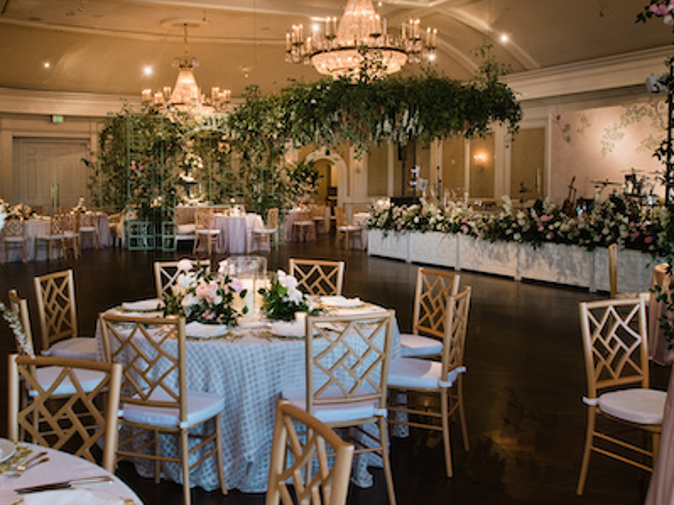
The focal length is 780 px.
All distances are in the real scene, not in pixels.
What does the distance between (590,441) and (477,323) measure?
4.15m

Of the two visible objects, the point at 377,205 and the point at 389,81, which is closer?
the point at 389,81

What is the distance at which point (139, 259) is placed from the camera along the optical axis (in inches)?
536

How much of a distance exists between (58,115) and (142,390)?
17035 mm

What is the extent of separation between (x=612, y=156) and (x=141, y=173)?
29.0 ft

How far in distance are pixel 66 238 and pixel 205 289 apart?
11.9m

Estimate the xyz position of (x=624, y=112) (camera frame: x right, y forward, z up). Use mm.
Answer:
(4956, 13776, 2427)

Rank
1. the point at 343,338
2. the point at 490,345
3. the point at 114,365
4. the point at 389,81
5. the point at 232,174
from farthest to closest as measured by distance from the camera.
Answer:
the point at 232,174
the point at 389,81
the point at 490,345
the point at 343,338
the point at 114,365

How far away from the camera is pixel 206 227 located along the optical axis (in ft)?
50.0

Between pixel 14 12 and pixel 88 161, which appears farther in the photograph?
pixel 88 161

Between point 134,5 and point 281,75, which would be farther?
point 281,75

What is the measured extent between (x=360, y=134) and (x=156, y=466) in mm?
5228

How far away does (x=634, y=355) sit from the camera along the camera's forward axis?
250 inches

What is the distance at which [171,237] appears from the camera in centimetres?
1560

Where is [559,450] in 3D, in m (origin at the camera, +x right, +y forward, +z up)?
(1.20, 4.27, -1.07)

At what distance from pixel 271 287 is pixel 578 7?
10215 mm

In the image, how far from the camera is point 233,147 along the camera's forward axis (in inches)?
637

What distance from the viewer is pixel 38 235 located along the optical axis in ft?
44.4

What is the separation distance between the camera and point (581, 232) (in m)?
9.94

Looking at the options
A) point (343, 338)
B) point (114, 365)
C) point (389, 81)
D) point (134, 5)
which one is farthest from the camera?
point (134, 5)

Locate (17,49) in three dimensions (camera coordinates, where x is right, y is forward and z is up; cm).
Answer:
(-705, 1682, 448)

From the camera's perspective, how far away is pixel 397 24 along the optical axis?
603 inches

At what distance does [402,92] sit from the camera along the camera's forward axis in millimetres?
8006
